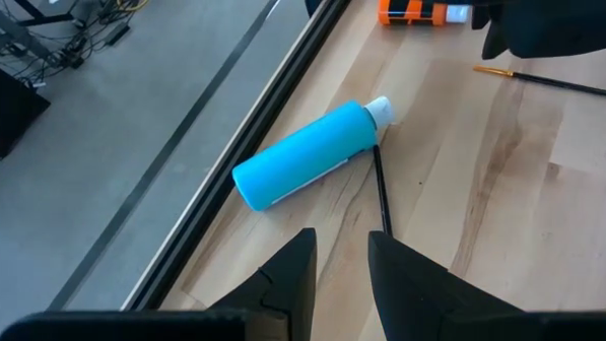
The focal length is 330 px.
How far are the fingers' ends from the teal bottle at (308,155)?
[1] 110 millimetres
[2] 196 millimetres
2
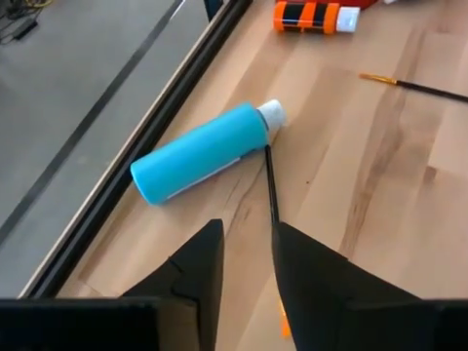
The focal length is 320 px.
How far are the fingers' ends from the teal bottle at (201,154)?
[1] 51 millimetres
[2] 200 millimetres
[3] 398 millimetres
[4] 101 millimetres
2
